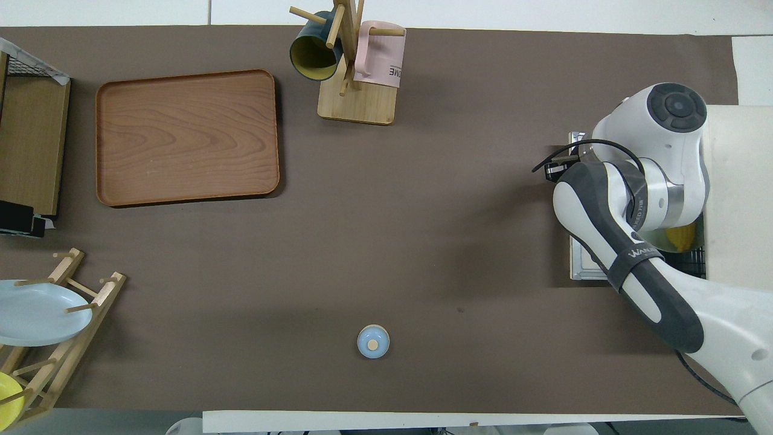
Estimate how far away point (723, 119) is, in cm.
66.9
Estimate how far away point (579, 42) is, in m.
0.885
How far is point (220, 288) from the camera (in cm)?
83.7
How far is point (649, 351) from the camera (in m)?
0.832
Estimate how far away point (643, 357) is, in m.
0.833
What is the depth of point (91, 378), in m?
0.815
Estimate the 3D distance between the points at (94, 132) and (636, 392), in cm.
122.1
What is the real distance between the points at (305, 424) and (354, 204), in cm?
44.6
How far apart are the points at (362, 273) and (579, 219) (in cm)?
45.4
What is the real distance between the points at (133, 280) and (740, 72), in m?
1.342
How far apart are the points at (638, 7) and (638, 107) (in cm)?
56.1
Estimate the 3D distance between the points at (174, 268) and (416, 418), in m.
0.570
